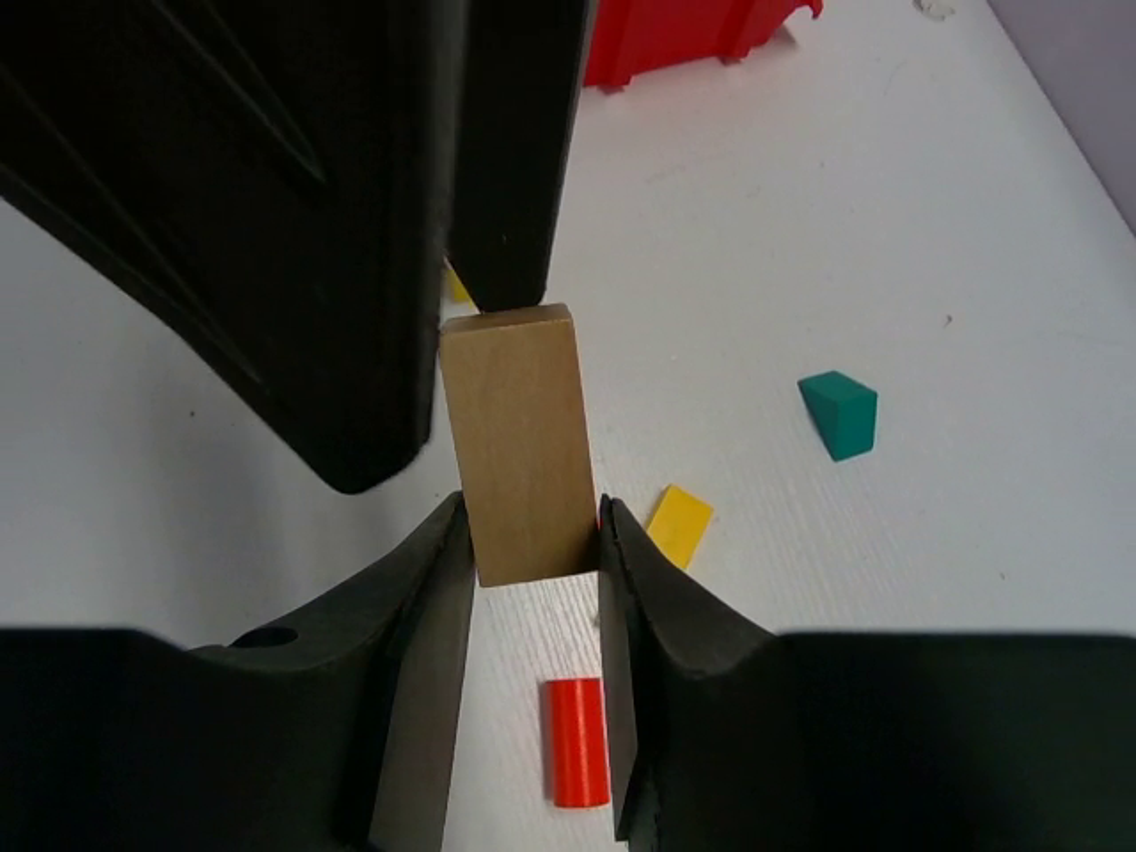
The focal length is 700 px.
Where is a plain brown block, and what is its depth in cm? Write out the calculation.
Position in the image: (510, 362)
Opposite edges: (456, 455), (586, 436)
Apparent size = √((586 - 456)² + (455 - 436)²) = 131 px
Real size ≈ 2.4 cm
Distance from the camera = focal length × real size / apparent size = 700 × 2.4 / 131 = 12.8 cm
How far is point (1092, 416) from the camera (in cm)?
40.7
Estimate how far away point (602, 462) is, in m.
0.35
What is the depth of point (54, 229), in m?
0.07
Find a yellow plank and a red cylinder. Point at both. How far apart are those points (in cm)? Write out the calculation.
Yellow plank: at (680, 522), depth ≈ 33.5 cm
Red cylinder: at (581, 785), depth ≈ 29.0 cm
Difference across the image ≈ 11.6 cm
Depth difference = 33.5 - 29.0 = 4.5 cm
Straight-line distance = √(difference across the image² + depth difference²) = √(11.6² + 4.5²) = 12.4 cm
